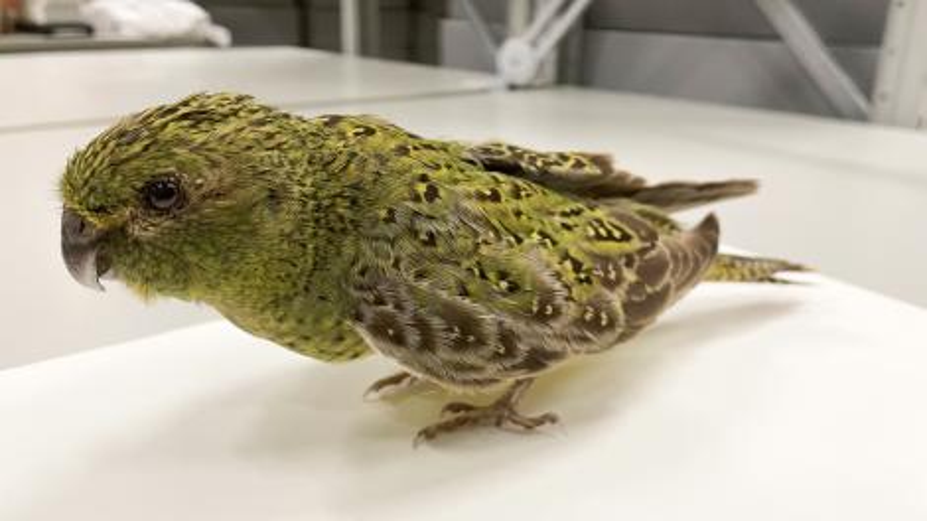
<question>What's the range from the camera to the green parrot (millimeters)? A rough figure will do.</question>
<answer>325</answer>
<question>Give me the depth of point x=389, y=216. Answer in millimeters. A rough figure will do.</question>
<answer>328</answer>
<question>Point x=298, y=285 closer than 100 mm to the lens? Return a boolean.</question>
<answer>false</answer>
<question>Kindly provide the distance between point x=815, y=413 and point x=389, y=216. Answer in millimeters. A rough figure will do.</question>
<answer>130</answer>
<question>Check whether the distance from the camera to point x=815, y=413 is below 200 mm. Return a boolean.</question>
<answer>false</answer>
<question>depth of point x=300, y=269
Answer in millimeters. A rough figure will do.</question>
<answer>323</answer>
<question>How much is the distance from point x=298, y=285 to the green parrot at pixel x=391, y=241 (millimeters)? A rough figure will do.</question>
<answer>25</answer>
